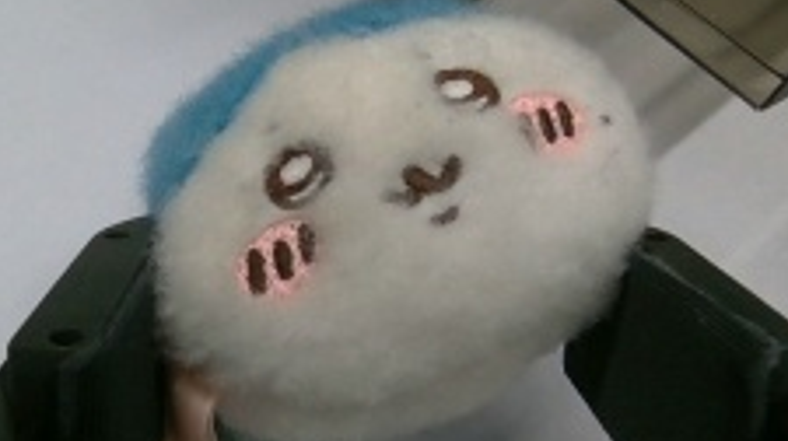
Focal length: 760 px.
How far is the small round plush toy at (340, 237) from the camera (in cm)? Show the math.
Real span ≈ 6.0 cm
Endpoints: (163, 323), (626, 99)
Span in pixels = √((626 − 163)² + (323 − 99)²) = 514 px
Depth = focal length × real span / span in pixels = 760 × 6.0 / 514 = 8.9 cm
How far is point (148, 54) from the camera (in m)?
0.16
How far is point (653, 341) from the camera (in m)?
0.09
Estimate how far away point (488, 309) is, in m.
0.08
